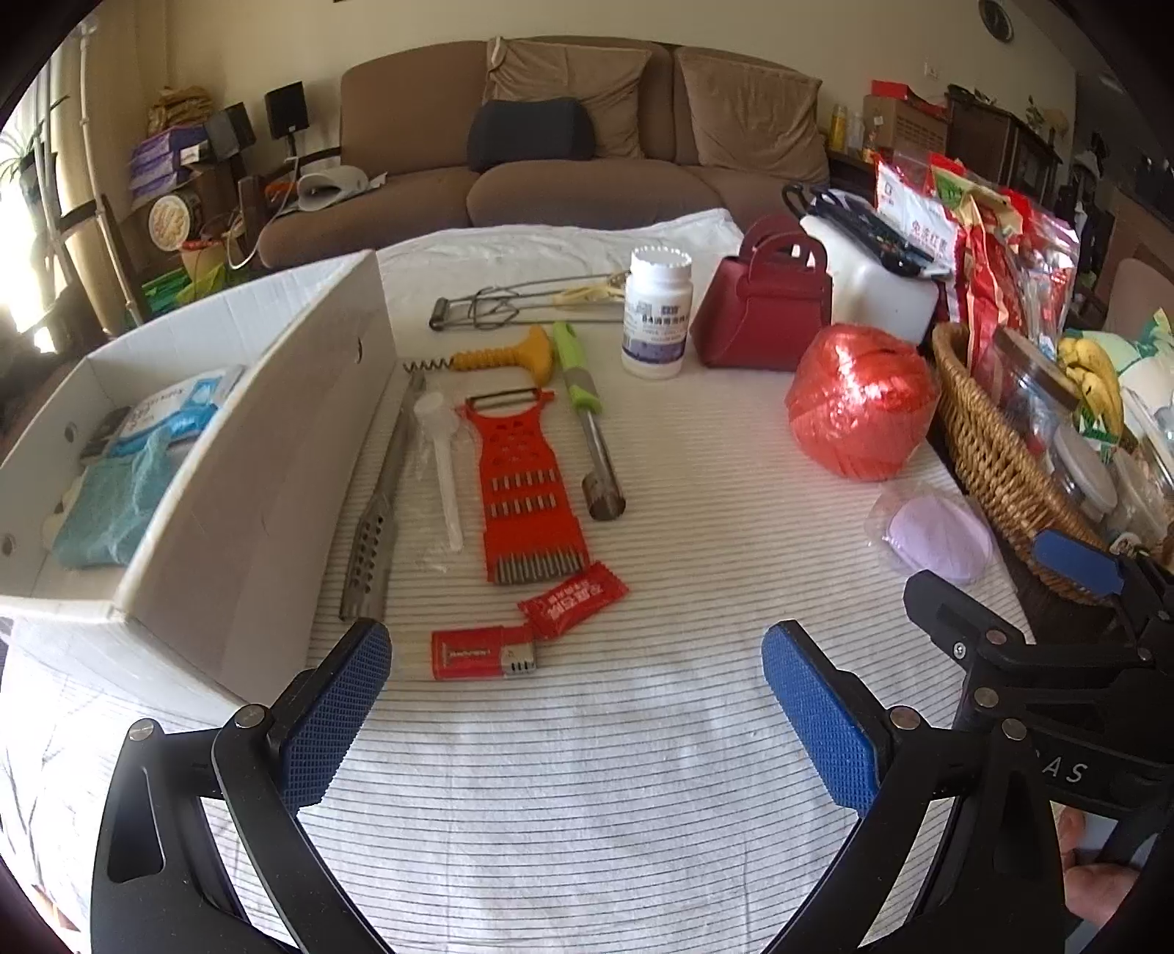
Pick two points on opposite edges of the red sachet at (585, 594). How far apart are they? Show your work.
True span ≈ 4.7 cm
Opposite edges: (531, 623), (617, 578)
Span in the image = √((617 − 531)² + (623 − 578)²) = 97 px
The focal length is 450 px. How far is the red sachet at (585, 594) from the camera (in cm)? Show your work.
Depth = focal length × true span / span in the image = 450 × 4.7 / 97 = 21.8 cm
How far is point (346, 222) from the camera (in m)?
0.881
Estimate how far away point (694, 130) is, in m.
1.152
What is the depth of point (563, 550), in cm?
22.3
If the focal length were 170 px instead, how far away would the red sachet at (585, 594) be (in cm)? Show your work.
Depth = focal length × true span / span in the image = 170 × 4.7 / 97 = 8.2 cm
